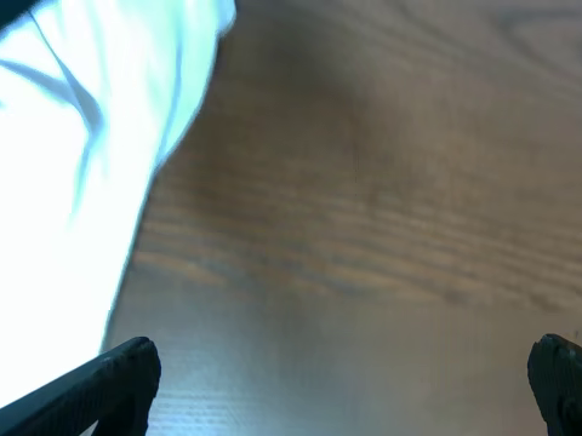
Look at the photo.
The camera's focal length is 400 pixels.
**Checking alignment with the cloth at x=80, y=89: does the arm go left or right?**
left

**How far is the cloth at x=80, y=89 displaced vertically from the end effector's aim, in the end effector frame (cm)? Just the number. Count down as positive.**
-4.1

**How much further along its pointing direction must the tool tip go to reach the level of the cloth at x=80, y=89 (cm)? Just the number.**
15.8

